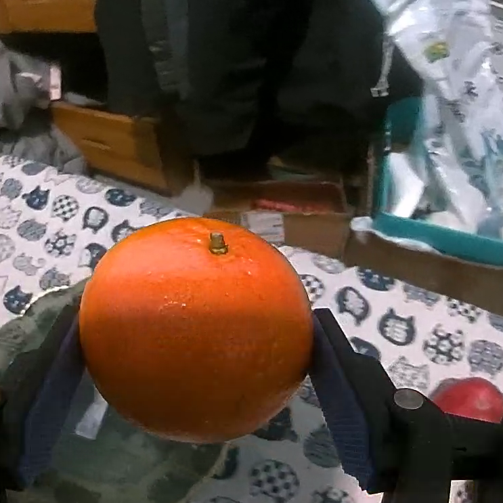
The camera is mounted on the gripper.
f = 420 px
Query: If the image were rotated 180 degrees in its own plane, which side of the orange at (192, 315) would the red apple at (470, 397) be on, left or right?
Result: Left.
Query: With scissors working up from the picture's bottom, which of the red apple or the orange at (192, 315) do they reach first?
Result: The red apple.
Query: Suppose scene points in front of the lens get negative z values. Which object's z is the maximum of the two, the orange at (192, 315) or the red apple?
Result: The orange.
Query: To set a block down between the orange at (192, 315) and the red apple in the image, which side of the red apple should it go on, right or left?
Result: Left.
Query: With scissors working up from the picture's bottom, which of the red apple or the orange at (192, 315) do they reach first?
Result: The red apple.
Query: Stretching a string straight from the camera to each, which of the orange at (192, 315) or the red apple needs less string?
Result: The orange.
